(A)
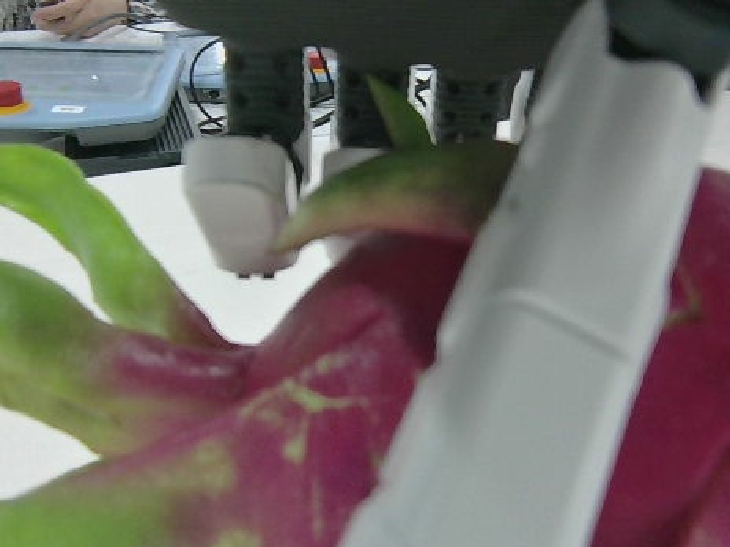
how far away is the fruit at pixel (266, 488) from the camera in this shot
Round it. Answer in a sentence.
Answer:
The fruit at pixel (266, 488) has a depth from the camera of 3in.
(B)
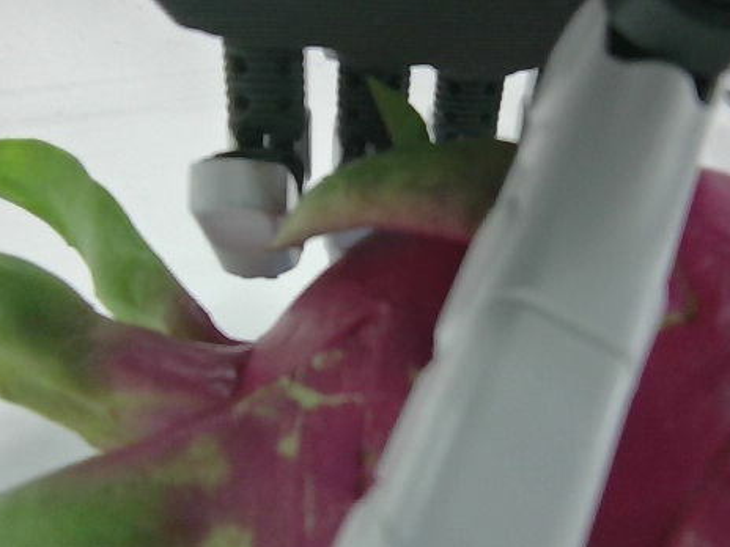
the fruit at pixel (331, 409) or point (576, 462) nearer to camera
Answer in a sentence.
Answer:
Comparing how far the fruit at pixel (331, 409) and point (576, 462) are from the camera, the nearer is point (576, 462).
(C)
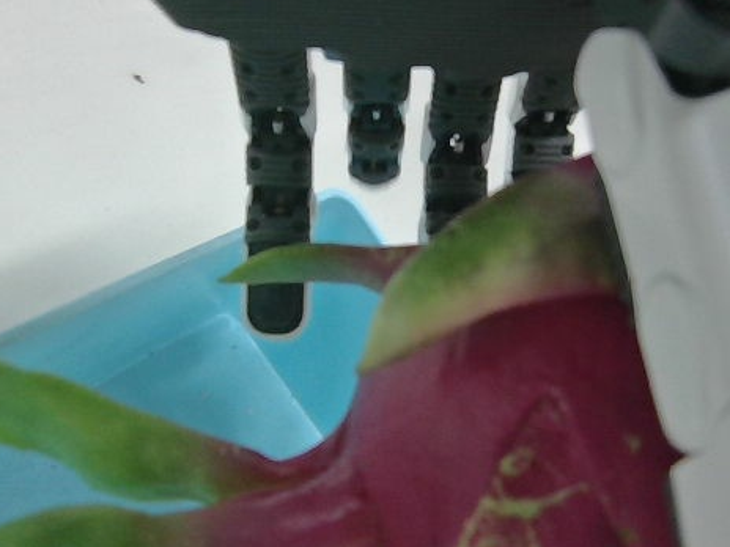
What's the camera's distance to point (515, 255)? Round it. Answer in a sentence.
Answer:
Point (515, 255) appears at a camera distance of 4in.
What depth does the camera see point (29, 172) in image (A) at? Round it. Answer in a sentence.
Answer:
From where the picture was taken, point (29, 172) in image (A) is about 5in away.
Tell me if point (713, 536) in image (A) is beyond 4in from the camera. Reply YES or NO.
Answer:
NO
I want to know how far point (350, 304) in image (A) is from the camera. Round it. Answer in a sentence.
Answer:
The picture puts point (350, 304) in image (A) at a depth of 4in.
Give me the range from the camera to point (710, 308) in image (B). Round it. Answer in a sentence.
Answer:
The range from the camera to point (710, 308) in image (B) is 3in.
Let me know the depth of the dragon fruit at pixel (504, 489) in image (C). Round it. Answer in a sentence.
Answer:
Looking through the camera, the dragon fruit at pixel (504, 489) in image (C) is about 4in away.
